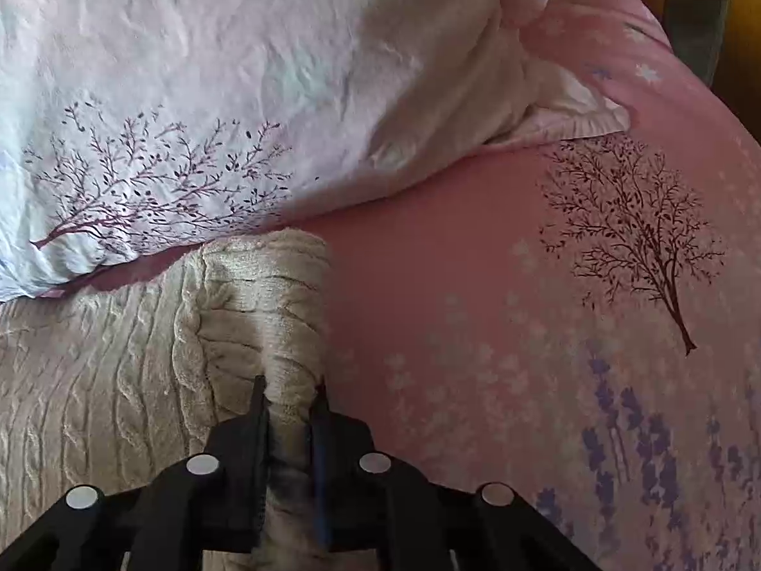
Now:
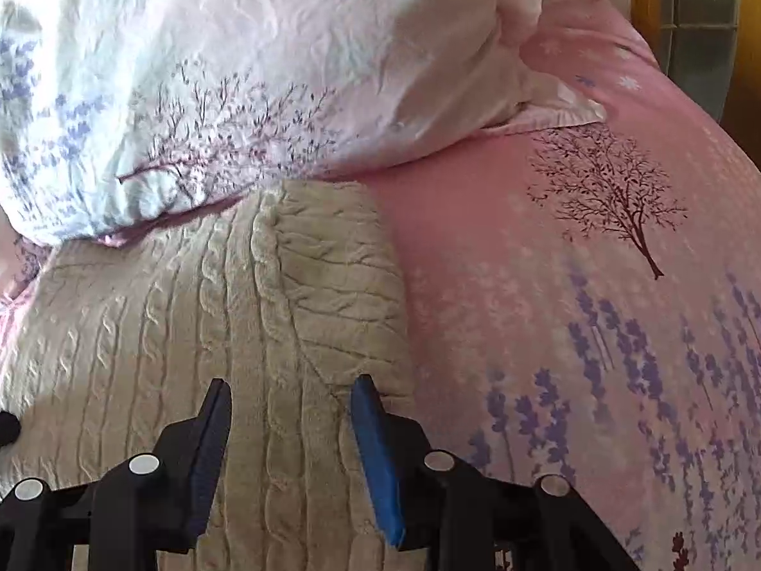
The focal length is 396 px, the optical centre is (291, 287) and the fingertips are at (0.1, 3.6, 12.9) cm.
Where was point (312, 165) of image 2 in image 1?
[260, 215]
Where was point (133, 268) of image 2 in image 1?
[63, 340]
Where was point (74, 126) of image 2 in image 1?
out of view
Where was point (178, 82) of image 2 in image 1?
[73, 131]
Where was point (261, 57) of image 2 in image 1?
[171, 88]
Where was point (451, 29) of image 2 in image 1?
[438, 20]
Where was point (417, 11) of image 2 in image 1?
[393, 0]
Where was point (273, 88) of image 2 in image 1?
[192, 128]
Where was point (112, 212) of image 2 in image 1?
[39, 276]
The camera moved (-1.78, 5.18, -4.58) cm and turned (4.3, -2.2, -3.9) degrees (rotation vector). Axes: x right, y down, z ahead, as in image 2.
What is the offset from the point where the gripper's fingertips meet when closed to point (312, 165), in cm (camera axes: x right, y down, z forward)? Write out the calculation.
Same point in image 1: (260, 215)
Lens distortion: small
With the camera's turn undone = (260, 215) rotated by (-4.3, 2.2, 3.9) degrees = (279, 244)
Parallax in y = 244 - 165 = 79 px
Pixels from centre = 244 - 287 = -43 px
Depth = (focal length · move down - pixels from centre · move ahead) / parallax = (396 · 5.18 - (-43) · (-4.58)) / 79 = (2051.28 - 196.94) / 79 = 1854.34 / 79 = 23.5 cm
Right of the camera ≈ 1.3 cm
Down from the camera ≈ -7.5 cm
Offset = (right, down, depth) - fingertips = (1.3, -7.5, 23.5) - (0.1, 3.6, 12.9) = (1.2, -11.1, 10.6) cm
Would closing now pinch that exact spot? no
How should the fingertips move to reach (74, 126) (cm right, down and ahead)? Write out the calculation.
Same point in image 1: out of view, so can't triangulate
Depth ≈ 20.4 cm
Right of the camera ≈ -13.5 cm
Down from the camera ≈ -10.0 cm
Offset = (right, down, depth) - fingertips = (-13.5, -10.0, 20.4) - (0.1, 3.6, 12.9) = (-13.6, -13.6, 7.5) cm
Would closing now pinch that exact spot? no
